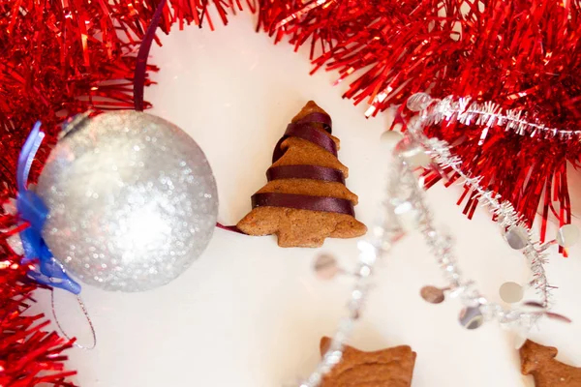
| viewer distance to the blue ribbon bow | 36.5 cm |
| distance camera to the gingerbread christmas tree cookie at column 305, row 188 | 42.5 cm |
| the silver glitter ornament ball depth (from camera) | 35.4 cm |
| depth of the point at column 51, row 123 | 41.2 cm |
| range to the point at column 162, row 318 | 41.3 cm |
